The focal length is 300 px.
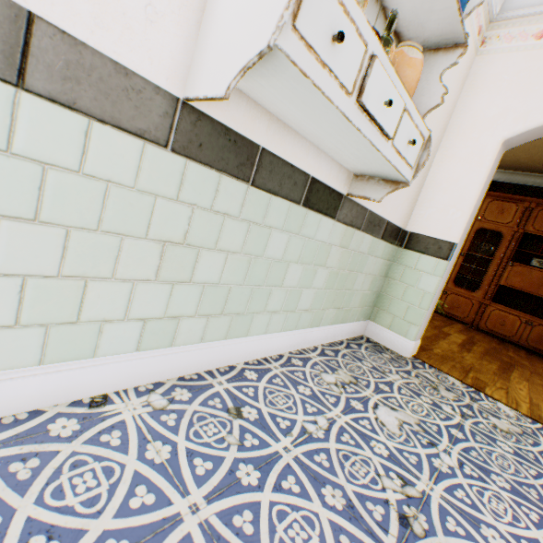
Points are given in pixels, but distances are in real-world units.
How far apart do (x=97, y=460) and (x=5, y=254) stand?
0.65 metres

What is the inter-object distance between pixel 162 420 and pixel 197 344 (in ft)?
1.25

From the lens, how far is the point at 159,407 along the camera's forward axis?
117 centimetres

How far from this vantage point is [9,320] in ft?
2.74

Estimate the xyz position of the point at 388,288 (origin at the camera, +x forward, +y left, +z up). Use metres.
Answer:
(2.96, -1.15, -0.16)

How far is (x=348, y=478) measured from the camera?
1151 millimetres

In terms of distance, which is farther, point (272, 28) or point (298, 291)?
point (298, 291)

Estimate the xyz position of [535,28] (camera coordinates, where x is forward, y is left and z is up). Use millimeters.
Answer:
(2382, -2090, 1937)

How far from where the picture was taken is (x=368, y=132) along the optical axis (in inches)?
46.7

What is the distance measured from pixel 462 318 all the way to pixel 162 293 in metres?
6.47

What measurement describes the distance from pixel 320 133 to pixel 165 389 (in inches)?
51.8

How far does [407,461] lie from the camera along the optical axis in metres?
1.37

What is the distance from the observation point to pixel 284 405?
1.46 m

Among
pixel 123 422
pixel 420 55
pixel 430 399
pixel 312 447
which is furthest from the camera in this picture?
pixel 430 399

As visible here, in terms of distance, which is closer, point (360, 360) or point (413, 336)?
point (360, 360)

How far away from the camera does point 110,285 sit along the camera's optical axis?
3.32ft

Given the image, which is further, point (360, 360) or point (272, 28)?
point (360, 360)

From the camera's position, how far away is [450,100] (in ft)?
8.44

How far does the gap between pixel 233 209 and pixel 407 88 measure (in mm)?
1071

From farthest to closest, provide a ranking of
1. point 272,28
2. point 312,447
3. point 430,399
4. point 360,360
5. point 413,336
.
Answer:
point 413,336 → point 360,360 → point 430,399 → point 312,447 → point 272,28

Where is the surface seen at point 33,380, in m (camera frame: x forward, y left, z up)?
(0.93, 0.77, -0.35)

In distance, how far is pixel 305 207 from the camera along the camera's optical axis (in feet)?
5.42

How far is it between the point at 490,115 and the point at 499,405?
2378mm
